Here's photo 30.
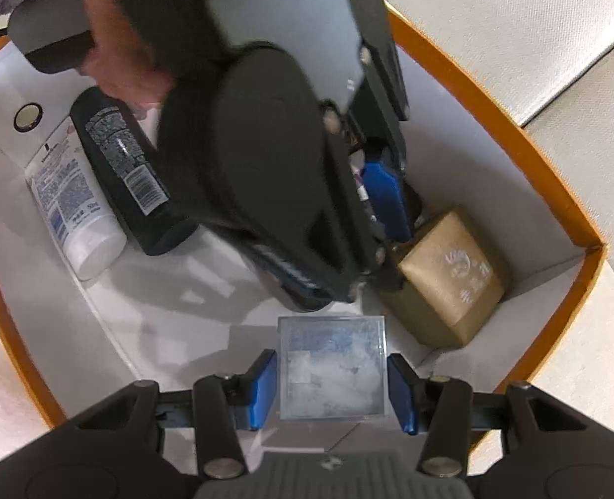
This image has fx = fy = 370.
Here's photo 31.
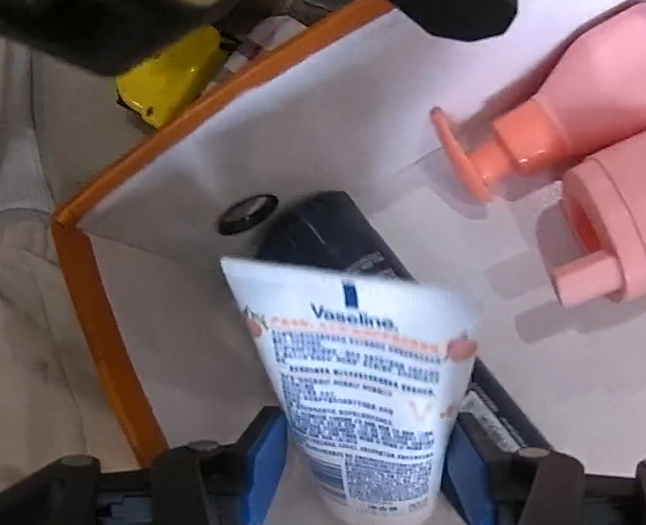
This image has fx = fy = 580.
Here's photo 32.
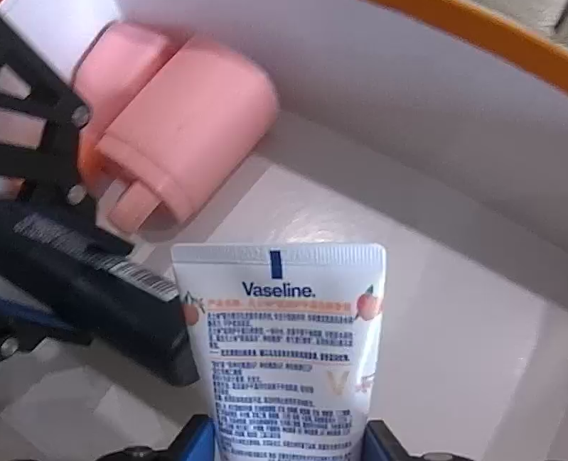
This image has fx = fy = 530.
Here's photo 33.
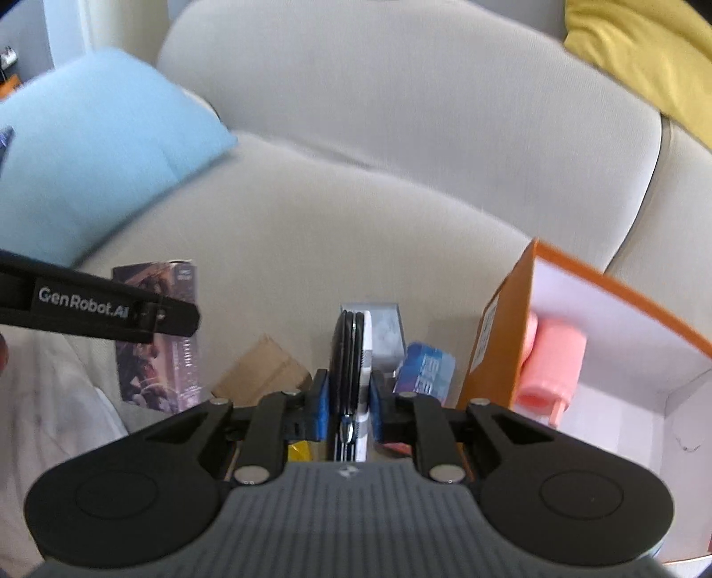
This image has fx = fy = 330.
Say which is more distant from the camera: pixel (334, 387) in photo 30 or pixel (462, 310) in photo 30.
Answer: pixel (462, 310) in photo 30
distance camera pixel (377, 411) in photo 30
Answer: 12.6 centimetres
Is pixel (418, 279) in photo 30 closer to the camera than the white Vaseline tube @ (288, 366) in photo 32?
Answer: no
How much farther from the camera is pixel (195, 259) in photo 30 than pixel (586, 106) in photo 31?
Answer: 3.2 centimetres
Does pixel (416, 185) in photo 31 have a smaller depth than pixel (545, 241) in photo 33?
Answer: yes
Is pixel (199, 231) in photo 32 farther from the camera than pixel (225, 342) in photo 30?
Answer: yes
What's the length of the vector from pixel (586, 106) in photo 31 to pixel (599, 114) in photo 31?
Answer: 0.5 centimetres
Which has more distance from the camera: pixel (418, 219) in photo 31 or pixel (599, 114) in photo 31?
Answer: pixel (418, 219) in photo 31
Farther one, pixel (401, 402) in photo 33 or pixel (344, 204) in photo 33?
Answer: pixel (344, 204) in photo 33
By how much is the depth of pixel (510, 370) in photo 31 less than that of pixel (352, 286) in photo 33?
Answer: 12.2 centimetres
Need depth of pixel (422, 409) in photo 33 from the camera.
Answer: 8.6 centimetres
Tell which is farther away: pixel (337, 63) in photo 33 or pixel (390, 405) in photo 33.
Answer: pixel (337, 63) in photo 33
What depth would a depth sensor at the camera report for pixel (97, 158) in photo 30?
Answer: 20.6 centimetres
